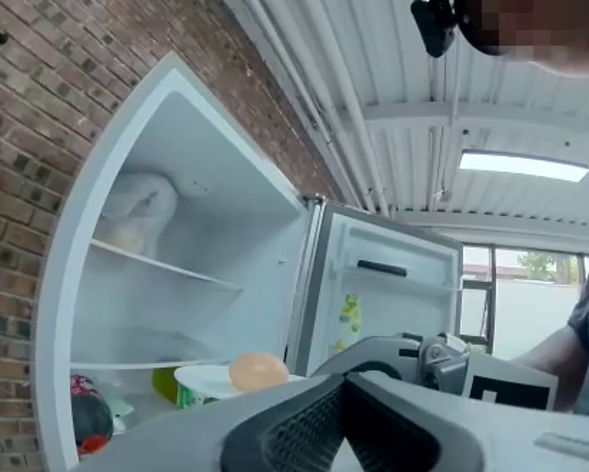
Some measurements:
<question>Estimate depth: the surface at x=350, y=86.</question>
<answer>130.8 cm</answer>
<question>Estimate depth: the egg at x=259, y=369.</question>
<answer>18.0 cm</answer>
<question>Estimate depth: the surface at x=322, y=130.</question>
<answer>175.7 cm</answer>
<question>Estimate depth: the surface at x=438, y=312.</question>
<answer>48.6 cm</answer>
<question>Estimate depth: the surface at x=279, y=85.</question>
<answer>148.7 cm</answer>
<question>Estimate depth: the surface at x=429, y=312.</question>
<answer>48.3 cm</answer>
